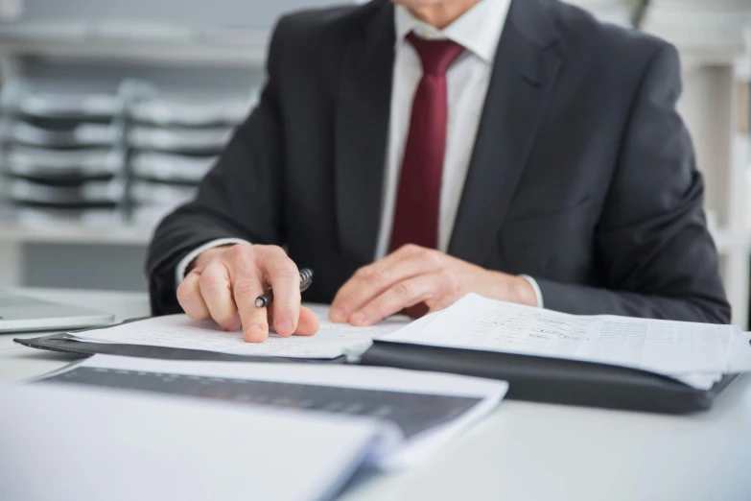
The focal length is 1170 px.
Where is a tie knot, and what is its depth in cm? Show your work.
Location: (435, 54)
Edge pixels: (407, 38), (456, 59)
Size in pixels = sqrt((456 - 407)^2 + (59 - 38)^2) = 53 px
Physical size: about 5.9 cm
Depth = focal length * physical size / size in pixels = 1170 * 5.9 / 53 = 130.2 cm
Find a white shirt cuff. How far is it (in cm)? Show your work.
Location: (200, 250)
Edge pixels: (175, 272), (241, 238)
Size in pixels = sqrt((241 - 175)^2 + (272 - 238)^2) = 74 px
Physical size: about 7.2 cm
Depth = focal length * physical size / size in pixels = 1170 * 7.2 / 74 = 113.8 cm
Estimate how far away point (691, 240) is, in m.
1.176
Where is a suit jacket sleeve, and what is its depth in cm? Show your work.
Location: (227, 197)
Edge pixels: (152, 312), (279, 30)
Size in pixels = sqrt((279 - 152)^2 + (312 - 30)^2) = 309 px
Physical size: about 35.9 cm
Depth = focal length * physical size / size in pixels = 1170 * 35.9 / 309 = 135.9 cm
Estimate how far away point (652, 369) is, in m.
0.753
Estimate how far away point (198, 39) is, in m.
1.825
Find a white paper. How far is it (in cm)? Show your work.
Location: (341, 378)
Edge pixels: (42, 378), (491, 409)
Size in pixels = sqrt((491 - 42)^2 + (409 - 378)^2) = 450 px
Physical size: about 29.2 cm
Depth = focal length * physical size / size in pixels = 1170 * 29.2 / 450 = 75.9 cm
